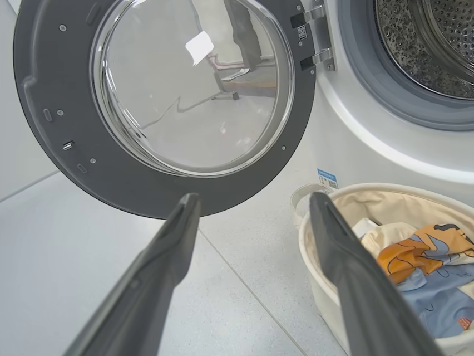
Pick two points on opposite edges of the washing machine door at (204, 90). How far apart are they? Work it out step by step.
Physical size: about 47.2 cm
Edge pixels: (16, 90), (314, 90)
Size in the image = 314 - 16 = 298 px
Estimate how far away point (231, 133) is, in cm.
49.1
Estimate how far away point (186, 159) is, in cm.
46.5
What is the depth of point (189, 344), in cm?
58.9
